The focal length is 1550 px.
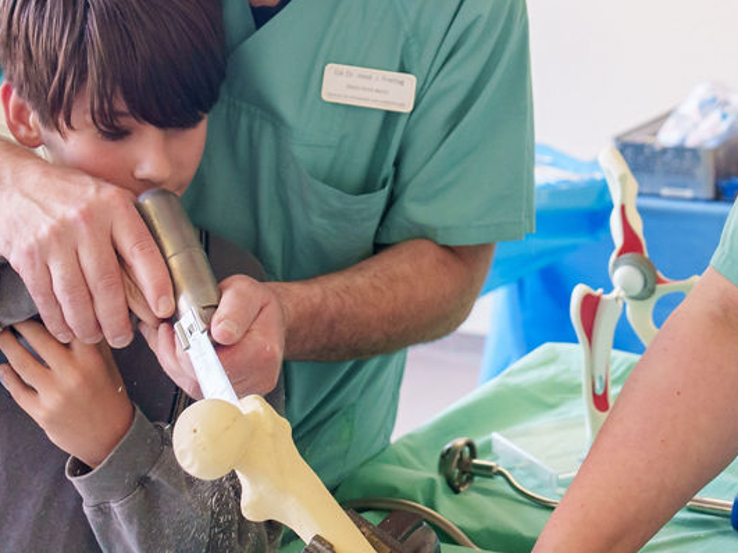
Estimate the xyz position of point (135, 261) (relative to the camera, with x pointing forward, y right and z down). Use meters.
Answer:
(1.23, -0.18, -0.01)

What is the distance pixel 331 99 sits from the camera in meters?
1.51

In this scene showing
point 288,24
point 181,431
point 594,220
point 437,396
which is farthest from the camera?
point 437,396

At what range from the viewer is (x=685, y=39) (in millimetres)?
4453

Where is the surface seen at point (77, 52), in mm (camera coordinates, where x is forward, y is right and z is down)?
(1359, -250, -194)

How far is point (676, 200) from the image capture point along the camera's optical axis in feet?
10.6

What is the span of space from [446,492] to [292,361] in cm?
28

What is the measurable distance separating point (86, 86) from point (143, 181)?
0.32 feet

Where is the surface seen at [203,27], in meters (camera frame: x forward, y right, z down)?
(1.40, -0.15, -0.22)

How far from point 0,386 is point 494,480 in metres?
0.57

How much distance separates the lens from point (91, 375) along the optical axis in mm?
1261

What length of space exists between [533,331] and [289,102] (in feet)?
6.37

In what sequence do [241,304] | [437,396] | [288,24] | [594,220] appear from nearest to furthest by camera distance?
1. [241,304]
2. [288,24]
3. [594,220]
4. [437,396]

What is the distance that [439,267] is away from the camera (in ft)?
5.03

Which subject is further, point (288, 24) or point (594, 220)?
point (594, 220)

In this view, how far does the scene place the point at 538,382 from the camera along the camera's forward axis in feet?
6.62

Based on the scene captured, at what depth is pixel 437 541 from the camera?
1303 millimetres

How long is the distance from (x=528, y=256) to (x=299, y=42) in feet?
5.74

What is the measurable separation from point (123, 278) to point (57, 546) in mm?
251

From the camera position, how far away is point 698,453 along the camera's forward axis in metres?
1.30

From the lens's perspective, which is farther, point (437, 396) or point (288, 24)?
point (437, 396)

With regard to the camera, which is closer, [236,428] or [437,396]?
[236,428]

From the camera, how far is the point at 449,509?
1603 mm
